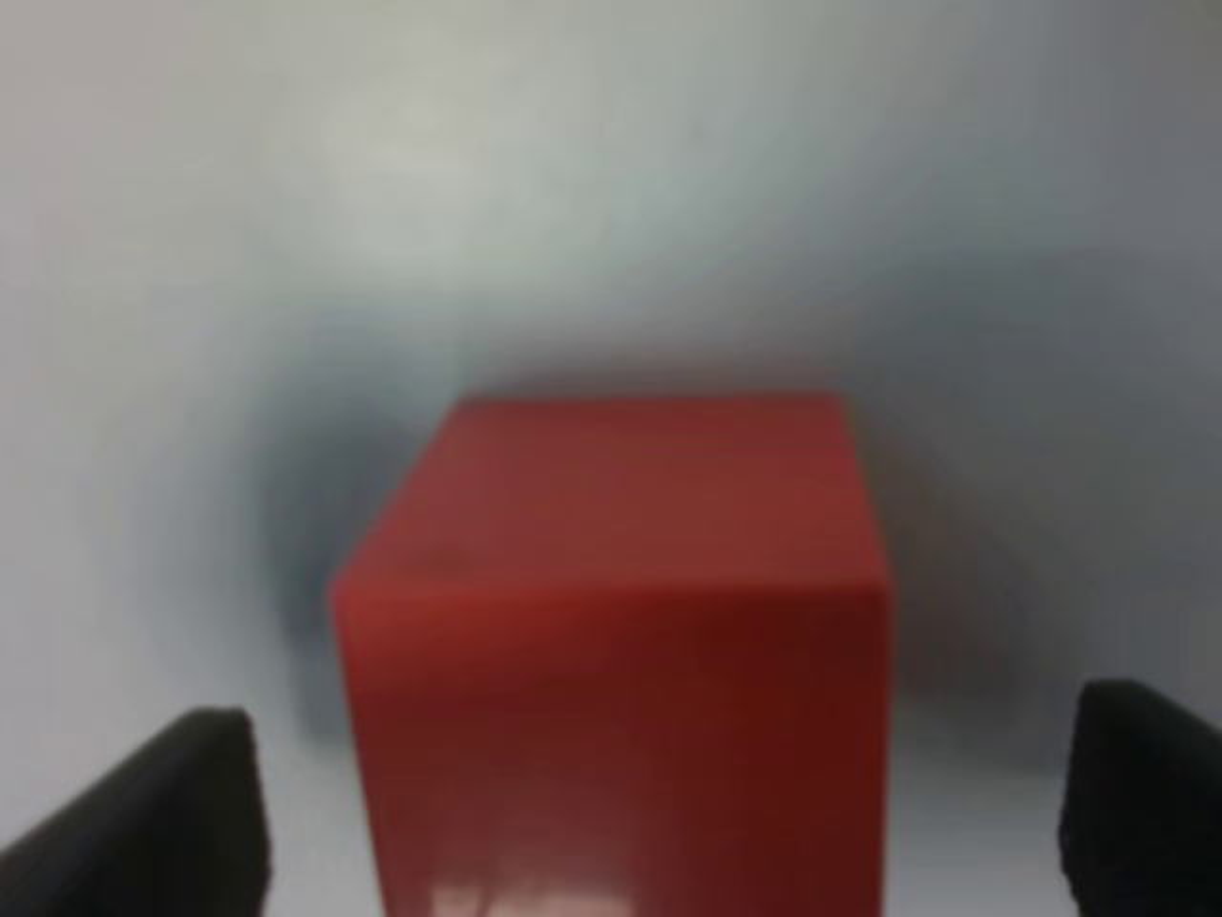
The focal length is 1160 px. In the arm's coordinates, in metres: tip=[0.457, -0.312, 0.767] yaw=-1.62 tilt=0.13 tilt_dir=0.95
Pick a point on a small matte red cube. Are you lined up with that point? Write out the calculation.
Small matte red cube: pixel (613, 612)
Going straight down, the gripper lands at: (639, 749)
Gap right in the image: about -0.001 m
Gap up in the image: about 0.028 m
Image right, in the arm's axes = (cos(yaw), sin(yaw)) = (cos(-1.62), sin(-1.62)) = (-0.049, -0.999)
Image up, in the arm's axes = (-sin(yaw), cos(yaw)) = (0.999, -0.049)
Move = gap right * image right + gap up * image up = -0.001 * (-0.049, -0.999) + 0.028 * (0.999, -0.049) = (0.028, 0.000) m
New position = tip + move = (0.457, -0.312) + (0.028, 0.000) = (0.485, -0.312) m
Length of the move = sqrt(0.028^2 + 0.000^2) = 0.028 m
Lined up (within 0.02 m)? 0.028 >= 0.02, so no
